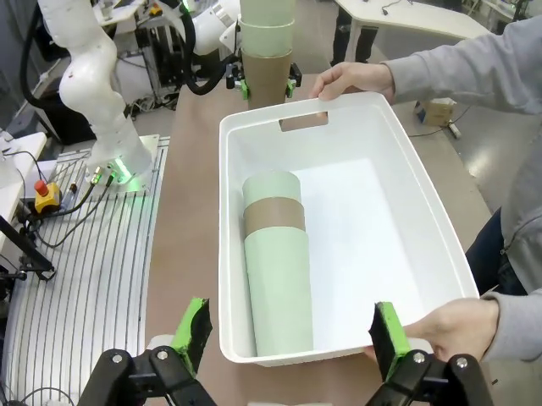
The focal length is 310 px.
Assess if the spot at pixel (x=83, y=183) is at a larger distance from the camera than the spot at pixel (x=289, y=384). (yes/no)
yes
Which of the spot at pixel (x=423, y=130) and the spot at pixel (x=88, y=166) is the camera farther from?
spot at pixel (x=423, y=130)
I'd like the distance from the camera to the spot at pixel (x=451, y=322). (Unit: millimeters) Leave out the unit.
213
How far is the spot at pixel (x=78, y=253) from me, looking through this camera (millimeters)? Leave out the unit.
704
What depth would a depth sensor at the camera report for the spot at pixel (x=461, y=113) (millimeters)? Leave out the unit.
2302
